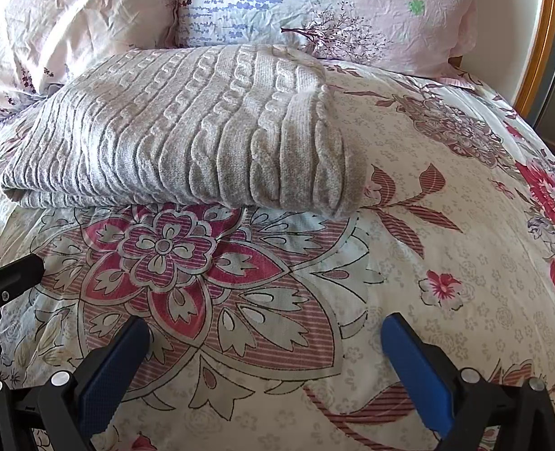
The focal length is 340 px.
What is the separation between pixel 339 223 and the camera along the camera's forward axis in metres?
0.143

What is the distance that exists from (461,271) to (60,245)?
0.627ft

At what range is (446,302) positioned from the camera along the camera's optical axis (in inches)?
4.77

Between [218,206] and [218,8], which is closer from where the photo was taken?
[218,206]

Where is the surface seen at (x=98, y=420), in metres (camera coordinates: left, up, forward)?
(0.043, -0.045, 0.058)

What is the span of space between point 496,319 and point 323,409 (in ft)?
0.289

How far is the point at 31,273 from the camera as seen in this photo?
105 mm

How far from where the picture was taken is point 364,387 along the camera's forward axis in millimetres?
97

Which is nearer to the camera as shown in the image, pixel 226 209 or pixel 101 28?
pixel 226 209

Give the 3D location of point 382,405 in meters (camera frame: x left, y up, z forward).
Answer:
(-0.036, -0.059, 0.093)

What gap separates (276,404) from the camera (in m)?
0.093

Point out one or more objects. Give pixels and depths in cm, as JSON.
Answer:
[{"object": "bedspread", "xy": [448, 239], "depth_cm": 14.4}]

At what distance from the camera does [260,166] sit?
0.127 meters

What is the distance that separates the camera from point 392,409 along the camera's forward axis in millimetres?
91

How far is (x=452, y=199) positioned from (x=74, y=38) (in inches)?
17.21

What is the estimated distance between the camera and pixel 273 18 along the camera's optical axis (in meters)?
0.316

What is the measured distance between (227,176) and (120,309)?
0.067m

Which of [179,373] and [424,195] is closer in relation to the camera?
[179,373]
